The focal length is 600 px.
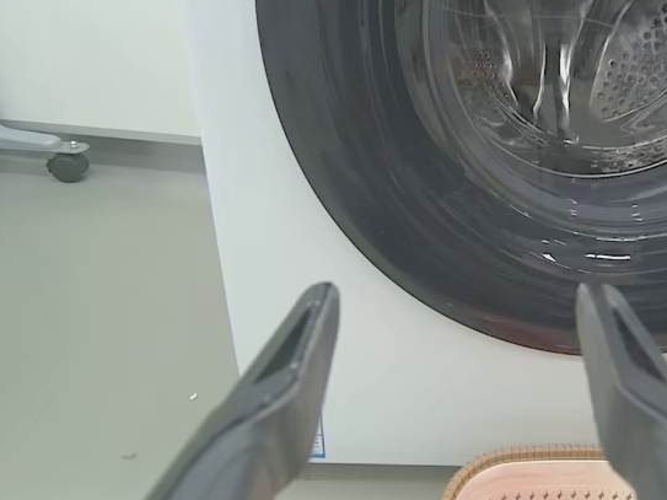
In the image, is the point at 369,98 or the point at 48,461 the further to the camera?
the point at 48,461

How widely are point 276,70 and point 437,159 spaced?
0.126m

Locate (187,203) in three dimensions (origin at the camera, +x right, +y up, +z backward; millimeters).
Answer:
(-276, 89, -1259)

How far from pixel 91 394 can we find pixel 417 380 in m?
0.465

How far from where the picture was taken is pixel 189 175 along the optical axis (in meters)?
1.363

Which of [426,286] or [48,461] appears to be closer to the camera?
[426,286]

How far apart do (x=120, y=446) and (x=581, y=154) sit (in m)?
0.605

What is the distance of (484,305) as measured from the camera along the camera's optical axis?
1.533ft

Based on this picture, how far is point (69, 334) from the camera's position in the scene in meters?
0.924

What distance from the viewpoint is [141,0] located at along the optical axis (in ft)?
4.059

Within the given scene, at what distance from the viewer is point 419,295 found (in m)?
0.480

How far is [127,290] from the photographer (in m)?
1.008

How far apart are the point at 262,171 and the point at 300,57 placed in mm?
97

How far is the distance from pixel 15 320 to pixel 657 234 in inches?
34.76

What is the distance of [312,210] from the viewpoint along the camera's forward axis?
0.472 metres

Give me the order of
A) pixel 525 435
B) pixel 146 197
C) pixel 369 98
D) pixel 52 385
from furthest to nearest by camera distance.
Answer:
pixel 146 197 → pixel 52 385 → pixel 525 435 → pixel 369 98

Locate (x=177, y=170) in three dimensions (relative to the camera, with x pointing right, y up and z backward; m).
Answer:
(-0.323, 0.169, -1.384)

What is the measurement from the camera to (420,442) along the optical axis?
0.606 m

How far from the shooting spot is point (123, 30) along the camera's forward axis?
4.200 feet

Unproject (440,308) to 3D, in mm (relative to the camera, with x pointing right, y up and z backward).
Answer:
(88, -48, -482)

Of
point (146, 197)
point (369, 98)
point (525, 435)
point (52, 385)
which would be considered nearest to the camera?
point (369, 98)

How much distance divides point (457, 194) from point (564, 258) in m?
0.098
